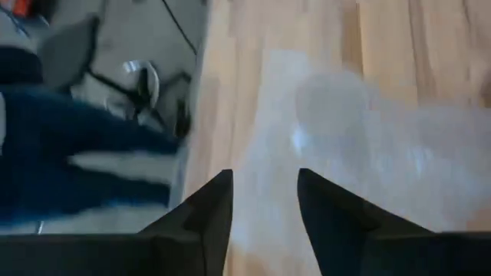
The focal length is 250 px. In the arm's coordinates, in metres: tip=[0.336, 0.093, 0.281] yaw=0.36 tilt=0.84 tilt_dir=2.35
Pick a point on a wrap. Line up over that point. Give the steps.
Wrap: at (368, 146)
Spot straight below the gripper: (333, 223)
Error right in the picture ≈ 0.063 m
Error up in the picture ≈ 0.105 m
Picture right, in the arm's axes = (cos(yaw), sin(yaw)) = (cos(0.36), sin(0.36)) = (0.936, 0.352)
Picture up, in the arm's axes = (-sin(yaw), cos(yaw)) = (-0.352, 0.936)
Move = error right * picture right + error up * picture up = 0.063 * (0.936, 0.352) + 0.105 * (-0.352, 0.936) = (0.022, 0.120) m
Goal = tip + move = (0.336, 0.093) + (0.022, 0.120) = (0.358, 0.213) m
Length of the move = sqrt(0.022^2 + 0.120^2) = 0.122 m
Already lined up (within 0.02 m)? 0.122 >= 0.02, so no
